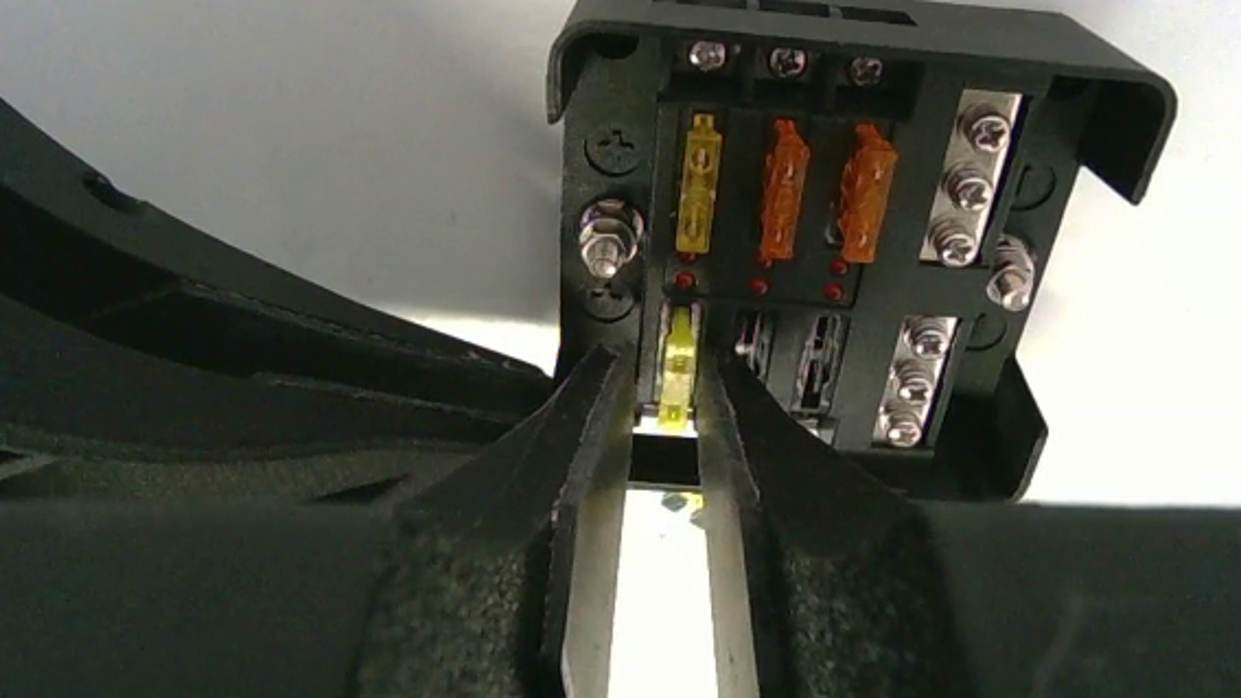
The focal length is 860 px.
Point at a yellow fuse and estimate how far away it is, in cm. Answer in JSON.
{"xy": [705, 143], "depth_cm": 12.5}
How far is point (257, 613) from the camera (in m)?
0.031
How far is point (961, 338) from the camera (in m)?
0.148
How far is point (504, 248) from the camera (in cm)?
17.0
